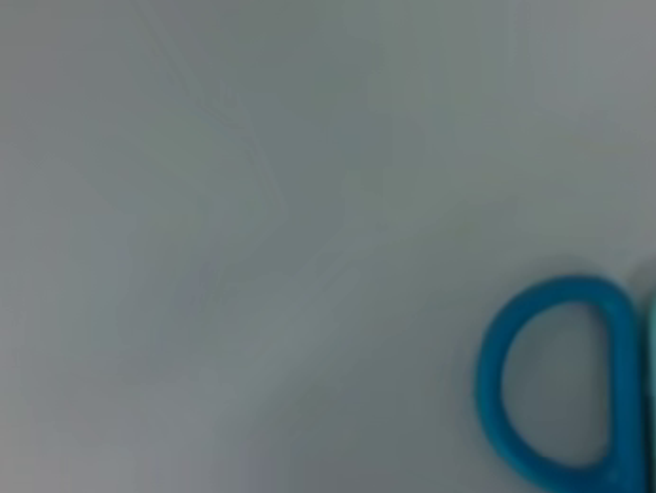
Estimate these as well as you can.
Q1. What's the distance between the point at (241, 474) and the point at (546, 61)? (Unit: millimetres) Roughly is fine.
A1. 86 mm

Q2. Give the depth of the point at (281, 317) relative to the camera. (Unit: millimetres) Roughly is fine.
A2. 193 mm

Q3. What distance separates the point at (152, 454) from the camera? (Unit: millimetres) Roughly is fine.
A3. 193 mm

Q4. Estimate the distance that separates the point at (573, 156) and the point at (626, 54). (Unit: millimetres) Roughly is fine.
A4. 20 mm

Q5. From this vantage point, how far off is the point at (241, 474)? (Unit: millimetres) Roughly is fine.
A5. 192 mm

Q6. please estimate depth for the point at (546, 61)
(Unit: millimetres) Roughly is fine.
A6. 194 mm

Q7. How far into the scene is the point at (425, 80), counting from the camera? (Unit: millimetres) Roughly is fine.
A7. 194 mm

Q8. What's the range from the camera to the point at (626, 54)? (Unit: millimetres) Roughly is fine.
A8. 193 mm

